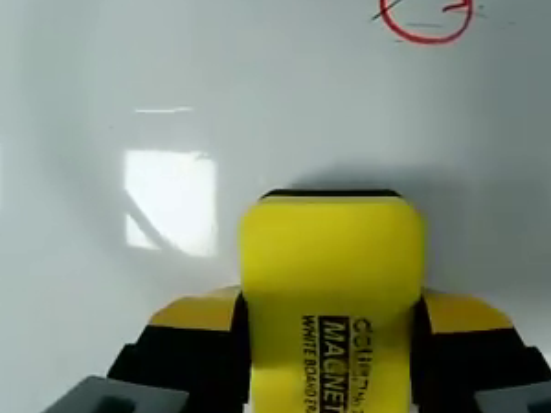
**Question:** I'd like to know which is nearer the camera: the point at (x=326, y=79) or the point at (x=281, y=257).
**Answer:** The point at (x=281, y=257) is closer to the camera.

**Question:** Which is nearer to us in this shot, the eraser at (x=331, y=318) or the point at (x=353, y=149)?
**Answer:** The eraser at (x=331, y=318) is in front.

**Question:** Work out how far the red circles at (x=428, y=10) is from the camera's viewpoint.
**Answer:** The depth is 11.7 centimetres.

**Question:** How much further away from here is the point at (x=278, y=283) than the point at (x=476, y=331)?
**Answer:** Depth difference is 2.1 centimetres.

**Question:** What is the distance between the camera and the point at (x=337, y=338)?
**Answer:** Looks like 9.9 centimetres.

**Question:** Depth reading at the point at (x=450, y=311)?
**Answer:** It's about 8.9 centimetres away.

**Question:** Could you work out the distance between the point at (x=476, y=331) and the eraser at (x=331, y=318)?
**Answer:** Looks like 3.7 centimetres.

